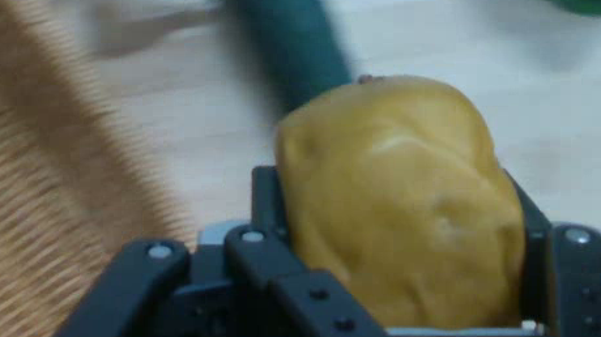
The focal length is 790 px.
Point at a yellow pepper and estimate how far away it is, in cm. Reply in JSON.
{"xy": [401, 201], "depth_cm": 14.2}
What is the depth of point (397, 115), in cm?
15.6
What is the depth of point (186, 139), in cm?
36.3
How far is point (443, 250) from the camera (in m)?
0.14
